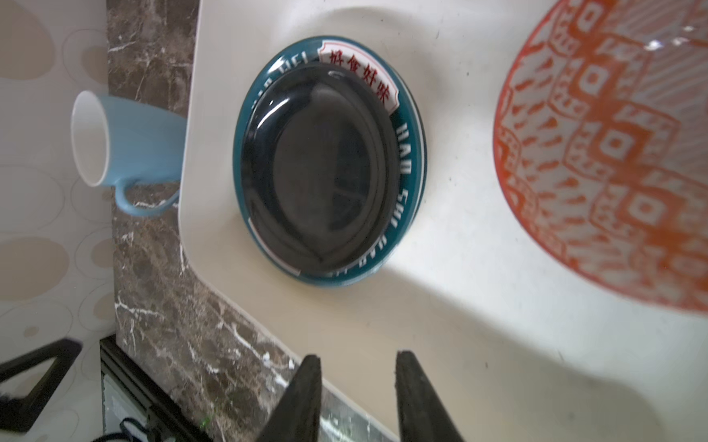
From the lens, the surface at [392, 9] is about 202 mm away.
Looking at the surface at [568, 416] and the surface at [660, 219], the camera sits closer to the surface at [660, 219].
In the comparison between the surface at [285, 26] and the surface at [645, 270], the closer to the camera is the surface at [645, 270].
Along the camera's viewing axis, the surface at [619, 369] is 161 mm out.
Measured point to point, the surface at [285, 26] and the surface at [568, 416] are 361 mm apart.
The image puts the surface at [331, 149] at a depth of 211 mm.
